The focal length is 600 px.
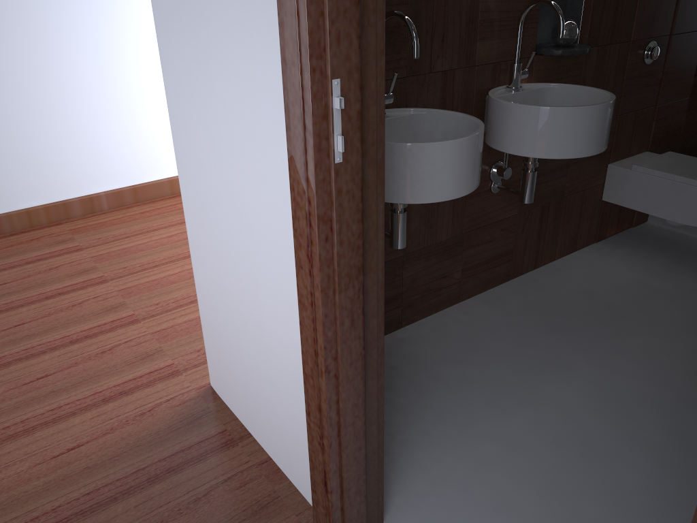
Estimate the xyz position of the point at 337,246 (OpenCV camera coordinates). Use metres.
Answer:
(-0.02, -0.03, 1.08)

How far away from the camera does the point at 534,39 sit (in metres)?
2.23

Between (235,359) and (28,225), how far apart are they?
2.18m

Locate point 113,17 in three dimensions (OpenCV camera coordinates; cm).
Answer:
(-126, -131, 324)

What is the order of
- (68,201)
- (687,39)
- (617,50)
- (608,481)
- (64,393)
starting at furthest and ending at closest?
(68,201)
(687,39)
(617,50)
(64,393)
(608,481)

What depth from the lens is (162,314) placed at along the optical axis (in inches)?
98.0

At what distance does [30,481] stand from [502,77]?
6.58ft

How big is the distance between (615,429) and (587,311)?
0.70 metres

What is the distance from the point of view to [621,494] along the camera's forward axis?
161 cm

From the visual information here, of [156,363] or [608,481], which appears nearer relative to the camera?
[608,481]

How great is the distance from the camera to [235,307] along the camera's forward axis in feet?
5.40

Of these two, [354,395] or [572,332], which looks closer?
[354,395]

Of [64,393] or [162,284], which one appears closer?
[64,393]

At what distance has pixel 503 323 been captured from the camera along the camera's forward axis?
7.79ft

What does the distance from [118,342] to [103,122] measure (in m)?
1.63

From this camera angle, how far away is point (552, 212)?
2.69 m

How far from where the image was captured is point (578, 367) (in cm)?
211

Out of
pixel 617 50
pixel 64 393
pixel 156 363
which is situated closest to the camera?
pixel 64 393

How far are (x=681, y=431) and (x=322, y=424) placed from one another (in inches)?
47.4

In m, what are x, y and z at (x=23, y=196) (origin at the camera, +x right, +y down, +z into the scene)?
(-1.77, -0.35, 3.29)

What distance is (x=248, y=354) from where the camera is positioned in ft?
5.47

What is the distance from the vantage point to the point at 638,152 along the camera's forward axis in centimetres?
294

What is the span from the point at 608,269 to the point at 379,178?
2.00 m
